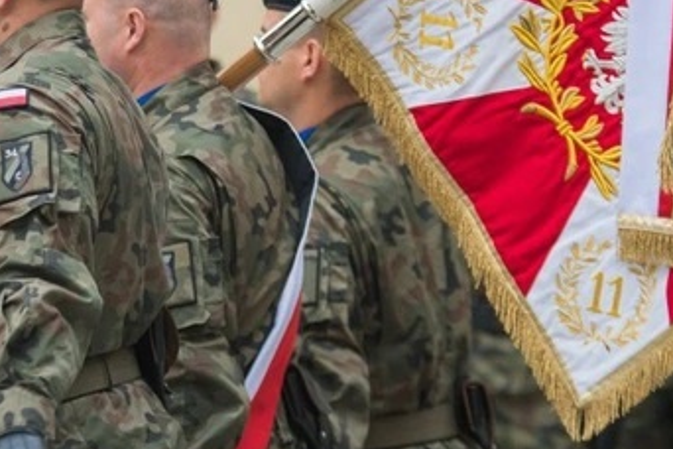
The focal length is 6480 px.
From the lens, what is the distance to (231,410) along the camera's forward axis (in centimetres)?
1191

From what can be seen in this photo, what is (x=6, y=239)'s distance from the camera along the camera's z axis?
1021 centimetres

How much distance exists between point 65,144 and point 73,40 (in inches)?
25.3

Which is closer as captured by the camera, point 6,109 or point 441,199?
point 6,109

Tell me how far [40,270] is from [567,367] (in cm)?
268

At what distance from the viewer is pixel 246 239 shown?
12211mm

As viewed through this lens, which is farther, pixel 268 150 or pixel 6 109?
pixel 268 150

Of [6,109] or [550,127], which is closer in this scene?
[6,109]

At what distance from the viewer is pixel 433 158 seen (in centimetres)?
1282

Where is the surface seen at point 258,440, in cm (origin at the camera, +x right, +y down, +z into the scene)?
(-15, 41, 1242)

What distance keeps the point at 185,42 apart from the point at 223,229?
0.63m

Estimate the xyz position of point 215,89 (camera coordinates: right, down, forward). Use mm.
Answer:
(-233, -260, 12488)

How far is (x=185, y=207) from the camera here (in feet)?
39.1

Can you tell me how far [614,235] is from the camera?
12.6 m

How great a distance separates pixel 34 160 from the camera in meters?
10.3

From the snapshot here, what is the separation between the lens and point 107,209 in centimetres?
1073

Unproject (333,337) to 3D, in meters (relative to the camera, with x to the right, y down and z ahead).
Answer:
(-0.01, 0.23, 13.03)

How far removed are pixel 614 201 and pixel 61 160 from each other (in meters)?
2.44

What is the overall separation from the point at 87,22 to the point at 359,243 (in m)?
1.18

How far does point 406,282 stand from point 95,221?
3.31 meters

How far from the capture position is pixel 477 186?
505 inches
